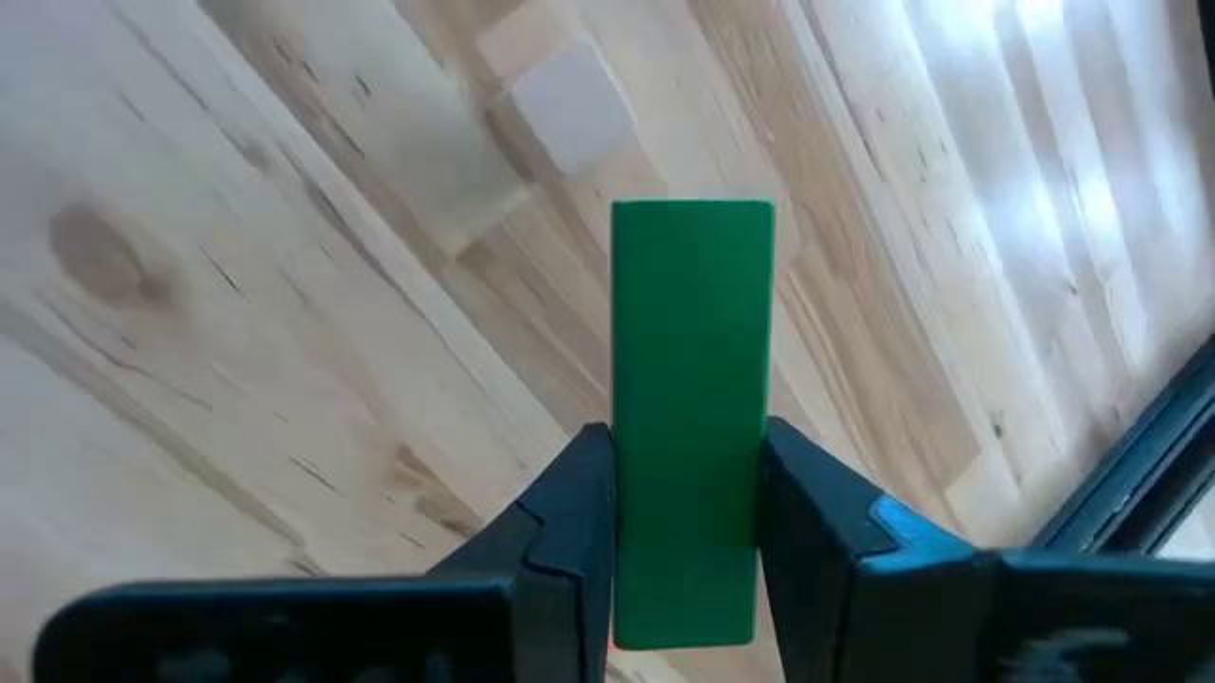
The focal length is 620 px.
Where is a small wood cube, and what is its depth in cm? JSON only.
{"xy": [564, 103], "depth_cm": 21.3}
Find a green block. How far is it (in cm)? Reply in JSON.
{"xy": [693, 382], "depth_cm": 9.2}
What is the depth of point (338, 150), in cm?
18.8
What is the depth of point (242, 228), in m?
0.182
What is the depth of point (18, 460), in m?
0.171
